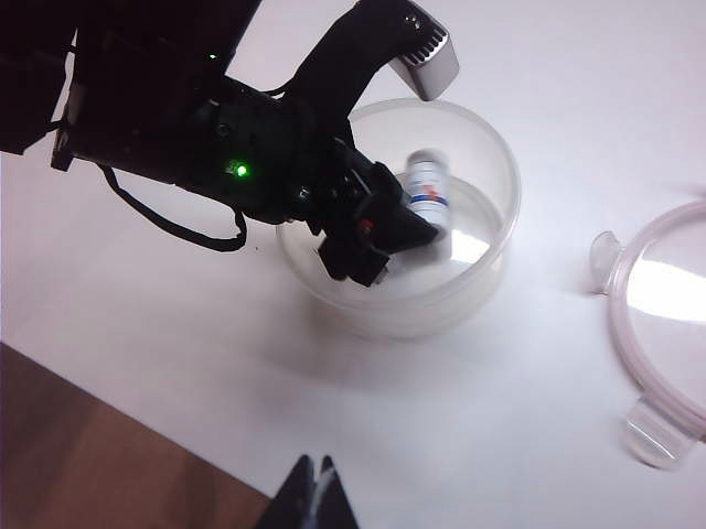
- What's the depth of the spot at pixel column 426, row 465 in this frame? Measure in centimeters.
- 30.4 centimeters
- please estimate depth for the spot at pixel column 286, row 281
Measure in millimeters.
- 390 millimeters
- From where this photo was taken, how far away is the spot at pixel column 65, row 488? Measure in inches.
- 46.5 inches
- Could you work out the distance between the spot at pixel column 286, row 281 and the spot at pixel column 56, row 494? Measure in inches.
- 45.5 inches
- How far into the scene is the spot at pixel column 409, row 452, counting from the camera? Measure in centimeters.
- 31.0 centimeters
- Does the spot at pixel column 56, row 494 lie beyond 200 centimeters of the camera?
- no
